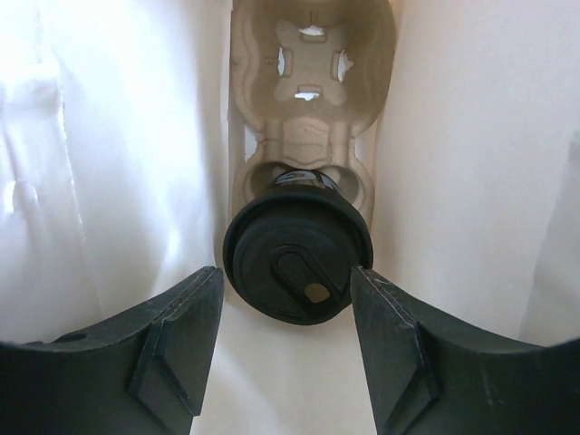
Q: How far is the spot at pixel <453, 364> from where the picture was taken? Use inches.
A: 2.4 inches
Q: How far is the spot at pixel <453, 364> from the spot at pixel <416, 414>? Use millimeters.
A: 26 millimeters
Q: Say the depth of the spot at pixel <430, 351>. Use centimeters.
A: 7.2 centimeters
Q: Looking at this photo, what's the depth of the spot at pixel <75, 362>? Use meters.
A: 0.051 meters
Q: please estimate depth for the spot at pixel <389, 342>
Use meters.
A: 0.101 meters
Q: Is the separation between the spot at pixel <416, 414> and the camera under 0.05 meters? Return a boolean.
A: false
